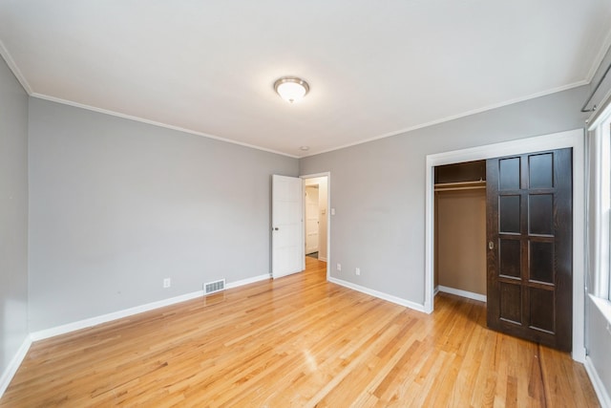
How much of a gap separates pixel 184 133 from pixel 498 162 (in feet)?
13.2

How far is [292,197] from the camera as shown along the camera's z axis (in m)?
4.66

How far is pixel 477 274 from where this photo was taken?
3.30 meters

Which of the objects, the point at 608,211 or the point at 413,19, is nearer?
the point at 413,19

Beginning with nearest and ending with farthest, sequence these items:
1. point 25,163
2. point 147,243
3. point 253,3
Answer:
point 253,3 → point 25,163 → point 147,243

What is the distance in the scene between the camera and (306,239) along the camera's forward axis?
6836mm

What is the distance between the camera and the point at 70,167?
250 centimetres

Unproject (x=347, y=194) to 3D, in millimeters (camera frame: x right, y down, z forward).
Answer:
(743, -167, 3936)

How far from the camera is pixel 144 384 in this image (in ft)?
5.75

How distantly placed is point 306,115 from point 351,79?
0.86 meters

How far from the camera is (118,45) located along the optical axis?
5.31 ft

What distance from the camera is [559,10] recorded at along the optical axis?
4.31 ft

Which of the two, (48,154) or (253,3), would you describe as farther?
(48,154)

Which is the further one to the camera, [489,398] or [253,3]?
[489,398]

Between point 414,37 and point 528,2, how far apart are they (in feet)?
1.90

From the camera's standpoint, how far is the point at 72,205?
250 cm

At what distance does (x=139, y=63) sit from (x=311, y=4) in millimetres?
1469

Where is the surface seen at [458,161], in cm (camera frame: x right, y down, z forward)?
(185, -52, 272)

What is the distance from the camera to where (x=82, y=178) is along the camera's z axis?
257 cm

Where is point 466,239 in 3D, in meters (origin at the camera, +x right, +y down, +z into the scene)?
(2.43, 0.53, 3.40)

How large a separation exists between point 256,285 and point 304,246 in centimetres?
133

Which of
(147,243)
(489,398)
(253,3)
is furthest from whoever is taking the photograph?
(147,243)

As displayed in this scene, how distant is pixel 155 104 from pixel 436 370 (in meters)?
3.83
